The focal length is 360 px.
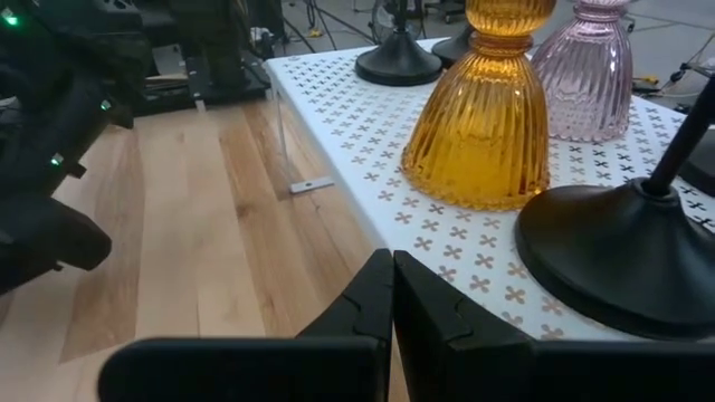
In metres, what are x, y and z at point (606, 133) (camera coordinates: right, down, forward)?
(0.133, -0.039, 0.195)

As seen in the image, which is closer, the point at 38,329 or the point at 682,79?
the point at 38,329

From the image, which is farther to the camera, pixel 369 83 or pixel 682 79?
pixel 682 79

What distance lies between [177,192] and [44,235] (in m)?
0.155

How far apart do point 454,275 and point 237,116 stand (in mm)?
492

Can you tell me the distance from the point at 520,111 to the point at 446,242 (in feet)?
0.197

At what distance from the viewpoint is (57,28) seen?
0.267 meters

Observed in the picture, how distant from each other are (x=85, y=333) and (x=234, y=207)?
0.524ft

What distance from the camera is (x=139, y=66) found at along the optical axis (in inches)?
12.90

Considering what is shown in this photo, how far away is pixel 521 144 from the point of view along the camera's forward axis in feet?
0.476

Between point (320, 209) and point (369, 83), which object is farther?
point (320, 209)

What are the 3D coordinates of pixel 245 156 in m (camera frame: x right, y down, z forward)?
(-0.140, -0.060, 0.450)

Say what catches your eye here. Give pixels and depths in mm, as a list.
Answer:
- amber holder (485,112): 146 mm

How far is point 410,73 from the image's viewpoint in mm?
262

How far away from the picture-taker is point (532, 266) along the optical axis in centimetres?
12.3

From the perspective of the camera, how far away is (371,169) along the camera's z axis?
17.5 centimetres

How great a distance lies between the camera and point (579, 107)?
0.633ft

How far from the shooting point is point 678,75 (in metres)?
2.804
